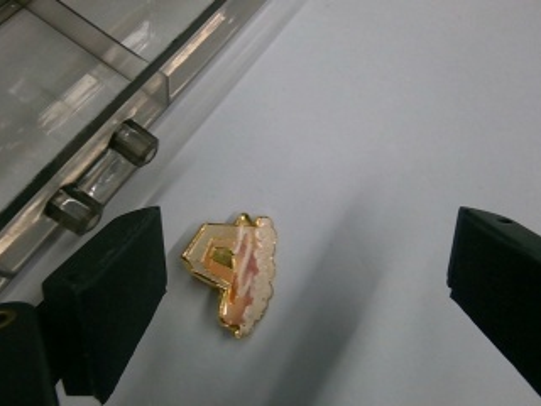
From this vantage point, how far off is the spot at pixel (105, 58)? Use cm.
approx. 13.4 centimeters
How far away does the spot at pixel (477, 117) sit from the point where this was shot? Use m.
approx. 0.162 meters
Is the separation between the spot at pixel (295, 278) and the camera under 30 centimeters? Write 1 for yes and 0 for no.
1
